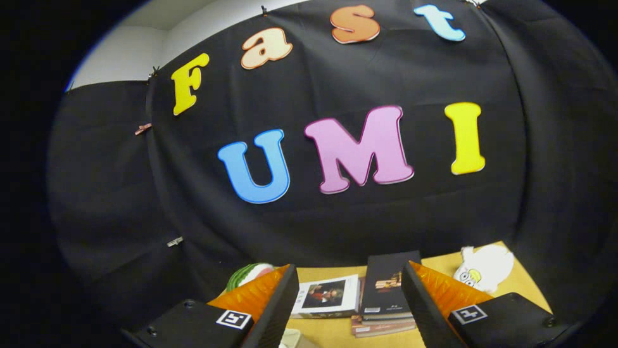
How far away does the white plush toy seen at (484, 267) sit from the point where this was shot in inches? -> 13.9 inches
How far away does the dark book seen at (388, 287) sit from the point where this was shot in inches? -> 17.0 inches
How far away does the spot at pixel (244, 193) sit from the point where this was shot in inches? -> 36.5 inches
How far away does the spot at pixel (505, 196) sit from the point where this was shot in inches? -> 23.9 inches
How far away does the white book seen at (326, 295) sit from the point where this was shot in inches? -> 21.1 inches
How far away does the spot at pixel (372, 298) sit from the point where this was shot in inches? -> 16.1 inches
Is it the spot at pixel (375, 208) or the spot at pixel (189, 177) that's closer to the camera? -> the spot at pixel (375, 208)
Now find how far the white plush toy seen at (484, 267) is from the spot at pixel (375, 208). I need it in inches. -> 19.4 inches
